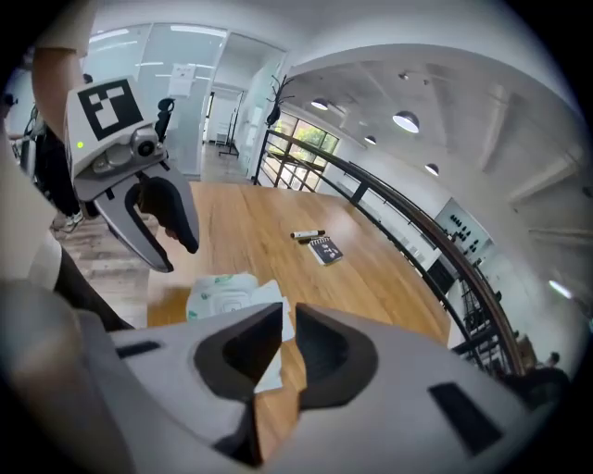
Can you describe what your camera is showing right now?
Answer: A wide fisheye view shows gripper jaws over a wooden table holding a white and green pack, a small dark notebook and a marker, with another hand-held gripper at the left and a bright room with a black railing behind.
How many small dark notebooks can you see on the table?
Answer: Just one.
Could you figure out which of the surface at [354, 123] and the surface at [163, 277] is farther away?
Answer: The surface at [354, 123].
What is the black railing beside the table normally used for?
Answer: It is normally used to keep people from falling over an edge.
